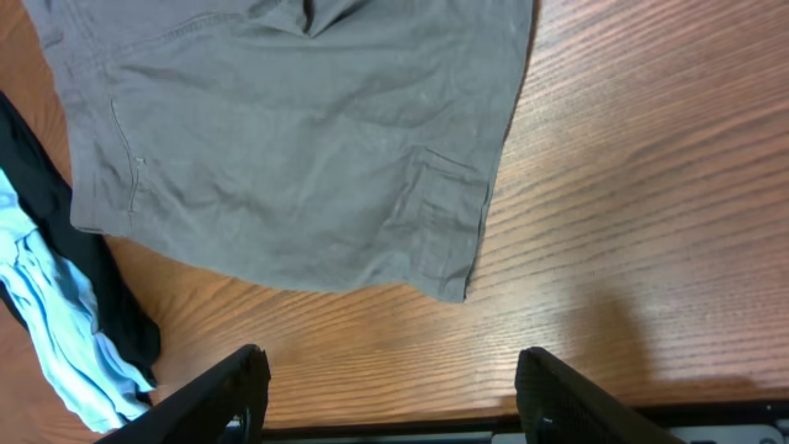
(1) Robot, how far are your fingertips from the grey shorts at (x=289, y=123)? Give it in centimetres. Digits only.
Solution: 31.8
